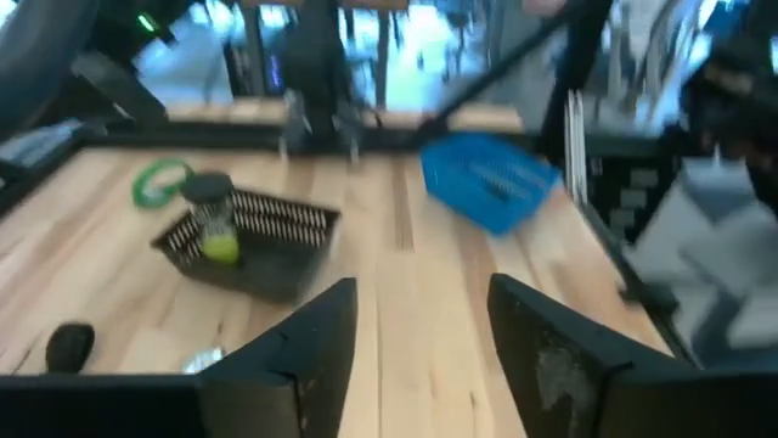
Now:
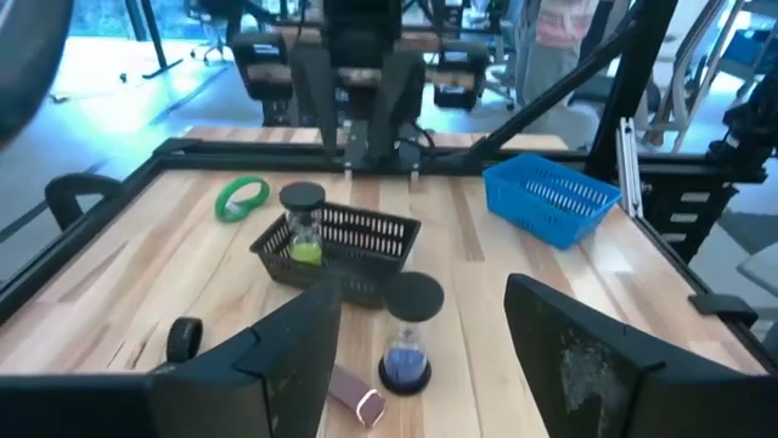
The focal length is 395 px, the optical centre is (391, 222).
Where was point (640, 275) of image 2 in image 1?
[572, 264]
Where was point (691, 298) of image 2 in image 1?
[619, 288]
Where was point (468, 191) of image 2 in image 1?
[410, 173]
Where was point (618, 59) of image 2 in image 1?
[562, 35]
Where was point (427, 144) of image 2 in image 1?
[373, 121]
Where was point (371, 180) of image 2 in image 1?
[308, 161]
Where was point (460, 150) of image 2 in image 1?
[406, 127]
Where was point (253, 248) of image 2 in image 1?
[155, 244]
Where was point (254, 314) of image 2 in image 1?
[159, 313]
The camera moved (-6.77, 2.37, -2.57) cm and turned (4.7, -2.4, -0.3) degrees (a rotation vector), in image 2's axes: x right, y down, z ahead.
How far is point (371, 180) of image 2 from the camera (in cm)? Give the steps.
Match in image 1: (308, 161)
Lens distortion: small
Without the rotation = (308, 161) rotated by (-4.7, 2.4, 0.3) degrees = (326, 194)
Disparity in x = 326 - 371 = -45 px
Pixels from centre = 326 - 391 = -65 px
Depth = (focal length · move right - pixels from centre · move ahead) / disparity = (395 · (-6.77) - (-65) · (-2.57)) / (-45) = (-2674.15 - 167.05) / (-45) = -2841.2 / (-45) = 63.1 cm
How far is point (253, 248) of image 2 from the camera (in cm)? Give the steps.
Match in image 1: (155, 244)
Lens distortion: small
Without the rotation = (155, 244) rotated by (-4.7, 2.4, 0.3) degrees = (175, 275)
Disparity in x = 175 - 253 = -78 px
Pixels from centre = 175 - 391 = -216 px
Depth = (focal length · move right - pixels from centre · move ahead) / disparity = (395 · (-6.77) - (-216) · (-2.57)) / (-78) = (-2674.15 - 555.12) / (-78) = -3229.27 / (-78) = 41.4 cm
